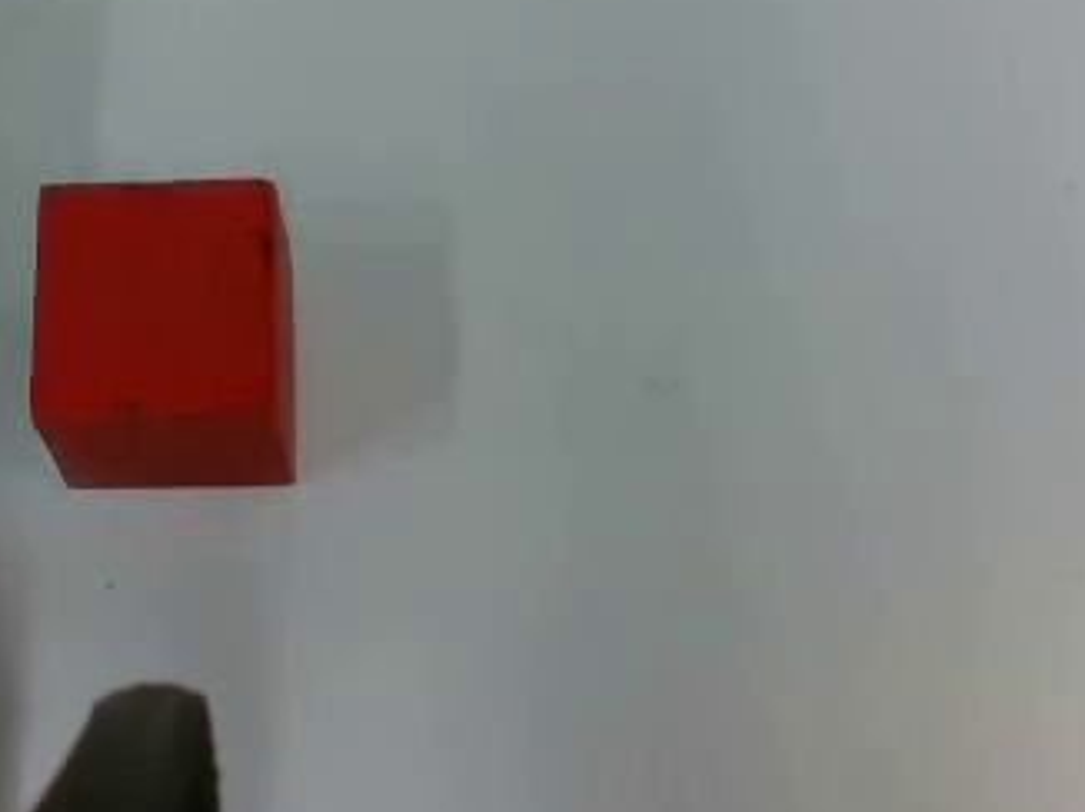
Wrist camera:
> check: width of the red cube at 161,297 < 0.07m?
yes
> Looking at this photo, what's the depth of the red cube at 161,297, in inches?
Looks like 15.5in.
